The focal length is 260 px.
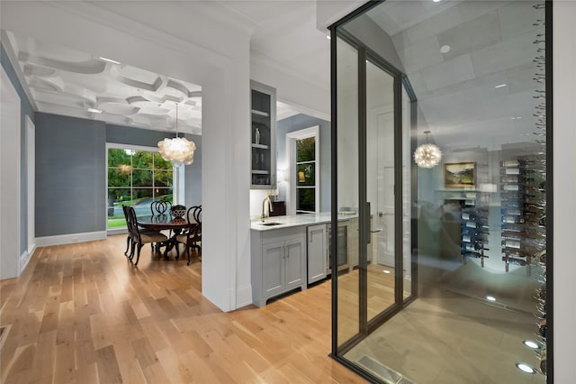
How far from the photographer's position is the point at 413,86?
1.57m

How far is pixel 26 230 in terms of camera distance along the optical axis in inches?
177

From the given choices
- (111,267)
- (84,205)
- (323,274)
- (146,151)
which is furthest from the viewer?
(146,151)

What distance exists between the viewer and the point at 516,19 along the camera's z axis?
3.97ft

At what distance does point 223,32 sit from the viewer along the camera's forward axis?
8.61ft

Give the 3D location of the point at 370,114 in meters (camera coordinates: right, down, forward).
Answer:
(0.59, -0.56, 1.88)

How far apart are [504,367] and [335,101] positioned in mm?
1837

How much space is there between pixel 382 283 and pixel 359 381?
632 mm

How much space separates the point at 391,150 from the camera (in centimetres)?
176

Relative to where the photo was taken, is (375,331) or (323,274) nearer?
(375,331)

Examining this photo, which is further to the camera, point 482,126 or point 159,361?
point 159,361

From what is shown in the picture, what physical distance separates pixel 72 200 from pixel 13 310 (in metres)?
4.06

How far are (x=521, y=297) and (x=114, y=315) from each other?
10.5ft

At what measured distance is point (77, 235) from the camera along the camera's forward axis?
6043 mm

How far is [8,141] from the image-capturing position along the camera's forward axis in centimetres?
373

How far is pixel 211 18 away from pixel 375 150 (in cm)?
204

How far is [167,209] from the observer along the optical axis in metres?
7.57

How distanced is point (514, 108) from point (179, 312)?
3.01 meters

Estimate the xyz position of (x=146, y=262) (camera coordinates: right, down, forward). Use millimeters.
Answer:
(-2411, 1202, 4473)

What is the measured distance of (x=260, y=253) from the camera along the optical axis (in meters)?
2.77

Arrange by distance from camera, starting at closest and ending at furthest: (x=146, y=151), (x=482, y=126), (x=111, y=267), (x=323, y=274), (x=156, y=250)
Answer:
1. (x=482, y=126)
2. (x=323, y=274)
3. (x=111, y=267)
4. (x=156, y=250)
5. (x=146, y=151)

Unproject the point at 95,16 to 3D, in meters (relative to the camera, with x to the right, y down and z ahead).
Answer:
(-1.42, -1.29, 1.94)

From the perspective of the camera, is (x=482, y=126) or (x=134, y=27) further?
(x=134, y=27)
